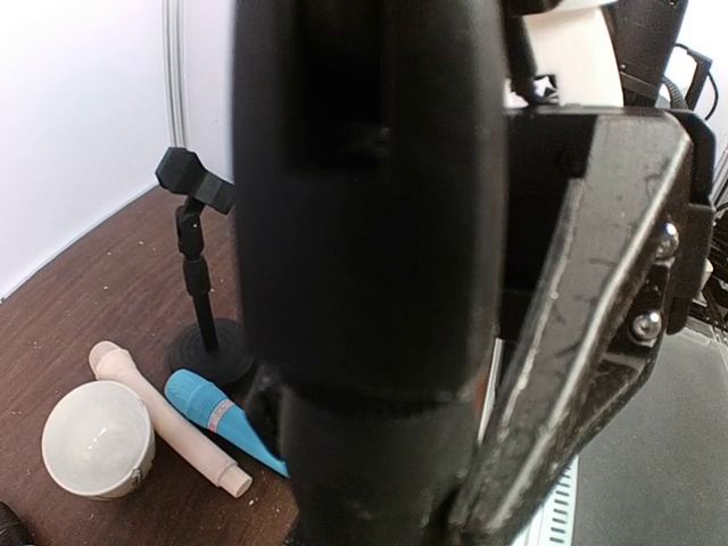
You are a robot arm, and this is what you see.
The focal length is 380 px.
[request] Estimate depth: the point at x=125, y=206.
[reply] ~63.3cm
[request] Distance of the point at x=693, y=240 from the lens?
[reply] ~7.0cm
[request] Which object lies further away from the lens, the point at x=579, y=385 or the point at x=176, y=181?
[reply] the point at x=176, y=181
[request] Tell me how far into the scene the point at x=354, y=436 sits, measured from the camera.
[reply] ~4.2cm
[request] Compute the norm of the vector from the point at x=560, y=40 to the point at x=125, y=206.
[reply] ~77.6cm
[request] Compute the depth of the point at x=622, y=437 in camera coordinates.
[reply] ~39.4cm
[request] Estimate the camera's range to the point at x=560, y=40.
[reply] ~7.5cm
